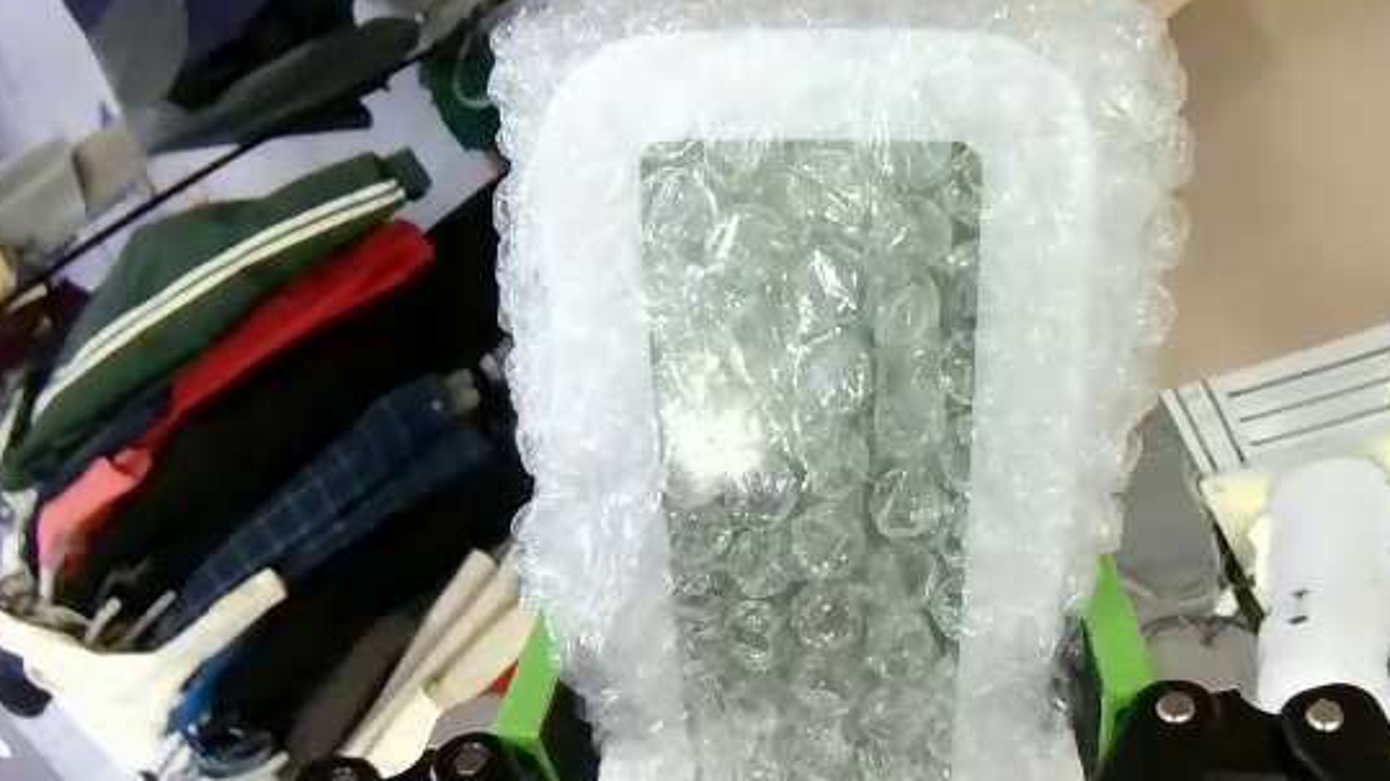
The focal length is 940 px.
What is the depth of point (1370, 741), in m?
0.084
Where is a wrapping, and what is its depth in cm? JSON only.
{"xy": [844, 222], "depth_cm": 9.7}
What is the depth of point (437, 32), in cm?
197.9
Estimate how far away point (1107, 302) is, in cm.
9.9
